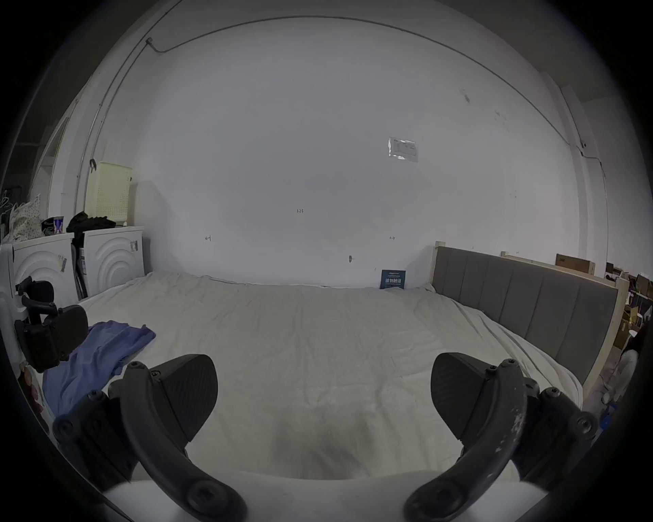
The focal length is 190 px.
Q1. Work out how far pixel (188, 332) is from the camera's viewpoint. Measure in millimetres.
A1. 491 millimeters.

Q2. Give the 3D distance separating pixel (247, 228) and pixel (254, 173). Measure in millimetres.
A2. 366 millimeters.

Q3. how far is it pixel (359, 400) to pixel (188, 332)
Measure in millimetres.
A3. 538 millimeters.

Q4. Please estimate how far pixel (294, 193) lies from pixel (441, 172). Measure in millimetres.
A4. 1071 millimeters.

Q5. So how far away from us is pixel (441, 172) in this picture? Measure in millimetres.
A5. 1162 millimeters.

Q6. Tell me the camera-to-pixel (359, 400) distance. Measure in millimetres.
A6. 339 millimeters.

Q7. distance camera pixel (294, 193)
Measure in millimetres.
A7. 1146 millimeters.

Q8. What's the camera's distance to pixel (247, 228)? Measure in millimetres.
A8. 1164 millimeters.

